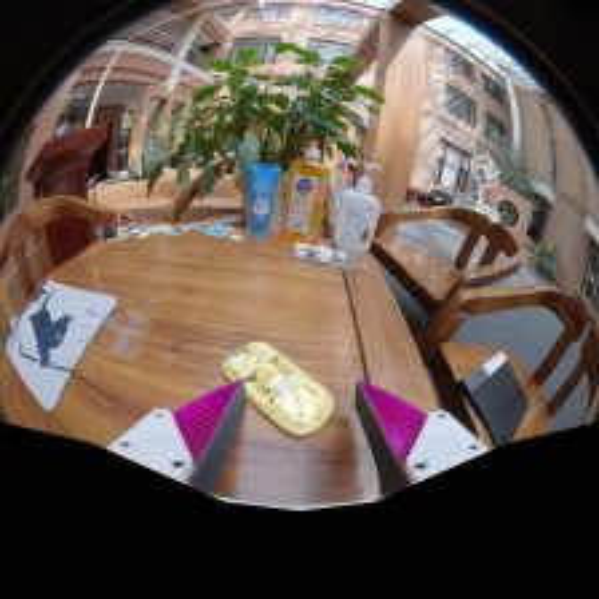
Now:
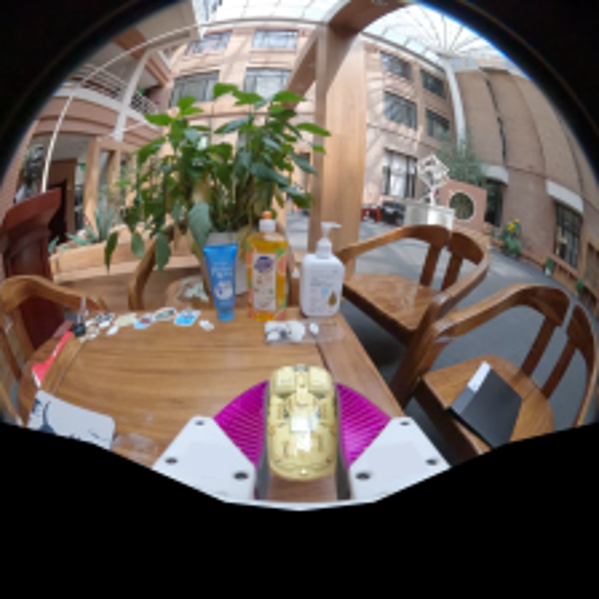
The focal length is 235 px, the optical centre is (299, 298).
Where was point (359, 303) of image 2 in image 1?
[391, 266]
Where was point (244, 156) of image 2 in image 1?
[300, 105]
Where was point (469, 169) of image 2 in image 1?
[519, 179]
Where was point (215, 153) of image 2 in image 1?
[271, 101]
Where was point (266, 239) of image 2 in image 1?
[309, 164]
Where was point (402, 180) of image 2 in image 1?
[454, 173]
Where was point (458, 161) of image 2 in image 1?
[511, 169]
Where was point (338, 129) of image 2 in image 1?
[395, 103]
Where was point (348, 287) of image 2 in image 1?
[383, 249]
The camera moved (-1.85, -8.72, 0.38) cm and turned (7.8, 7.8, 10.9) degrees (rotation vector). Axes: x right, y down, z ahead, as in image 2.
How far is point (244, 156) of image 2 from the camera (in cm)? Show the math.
Same point in image 1: (300, 105)
Lens distortion: too large to triangulate
Depth by eye ≈ 64.6 cm
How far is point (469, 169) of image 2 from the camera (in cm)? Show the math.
Same point in image 1: (519, 179)
Lens distortion: too large to triangulate
Depth by eye ≈ 507.7 cm
